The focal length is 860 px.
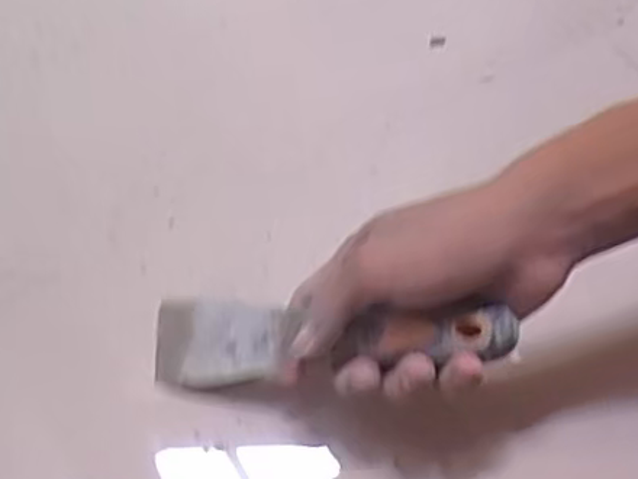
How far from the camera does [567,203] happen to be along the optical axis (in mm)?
377

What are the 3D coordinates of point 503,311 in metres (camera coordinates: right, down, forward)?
(0.083, 0.032, 0.391)

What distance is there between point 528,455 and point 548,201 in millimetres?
152

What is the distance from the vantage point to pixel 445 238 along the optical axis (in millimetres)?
379

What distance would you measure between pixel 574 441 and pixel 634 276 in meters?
0.112

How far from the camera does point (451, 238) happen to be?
1.243 ft

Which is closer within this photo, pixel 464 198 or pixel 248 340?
pixel 464 198

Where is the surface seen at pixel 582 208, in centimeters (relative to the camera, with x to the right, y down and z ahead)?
(11.4, -1.4, 37.7)

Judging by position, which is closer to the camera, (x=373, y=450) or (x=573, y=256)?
(x=573, y=256)

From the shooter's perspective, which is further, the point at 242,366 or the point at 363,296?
the point at 242,366

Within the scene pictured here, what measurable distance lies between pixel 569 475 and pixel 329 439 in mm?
126

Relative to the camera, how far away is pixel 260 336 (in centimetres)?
45.8

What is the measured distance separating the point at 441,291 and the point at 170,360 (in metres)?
0.171

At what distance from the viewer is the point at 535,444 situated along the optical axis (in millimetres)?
459

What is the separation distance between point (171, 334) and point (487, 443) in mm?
181

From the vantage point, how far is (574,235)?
383mm

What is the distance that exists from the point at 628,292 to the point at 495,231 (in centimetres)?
17.5

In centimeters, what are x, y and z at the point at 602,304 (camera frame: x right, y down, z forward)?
(16.7, 3.8, 51.2)

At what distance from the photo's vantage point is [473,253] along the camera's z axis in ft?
1.245

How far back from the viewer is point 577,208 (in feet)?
1.237

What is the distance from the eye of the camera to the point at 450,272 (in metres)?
0.382
